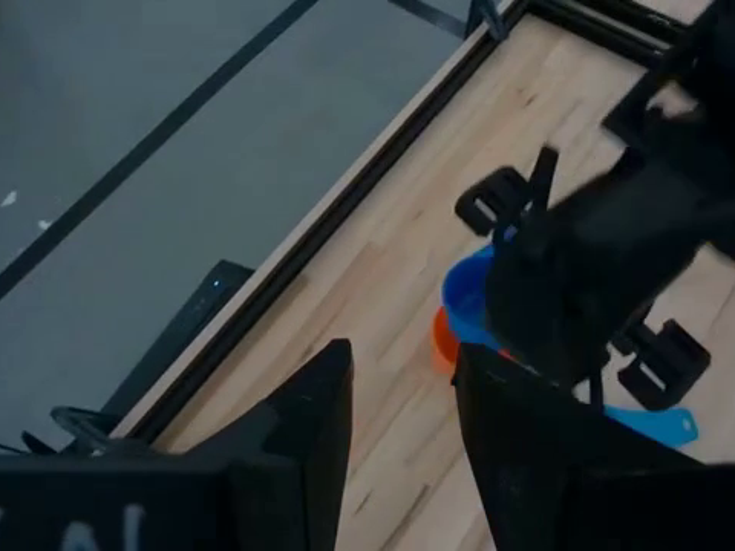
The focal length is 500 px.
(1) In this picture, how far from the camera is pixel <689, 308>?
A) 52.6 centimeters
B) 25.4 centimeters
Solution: A
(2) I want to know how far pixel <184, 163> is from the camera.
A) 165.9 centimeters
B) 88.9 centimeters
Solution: A
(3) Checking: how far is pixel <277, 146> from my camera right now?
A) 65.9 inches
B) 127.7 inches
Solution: A
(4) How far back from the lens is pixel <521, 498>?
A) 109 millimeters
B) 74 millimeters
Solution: B
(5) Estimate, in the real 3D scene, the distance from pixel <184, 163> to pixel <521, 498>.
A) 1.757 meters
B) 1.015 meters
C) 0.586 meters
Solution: A
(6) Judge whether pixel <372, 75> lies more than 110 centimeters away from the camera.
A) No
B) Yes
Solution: B
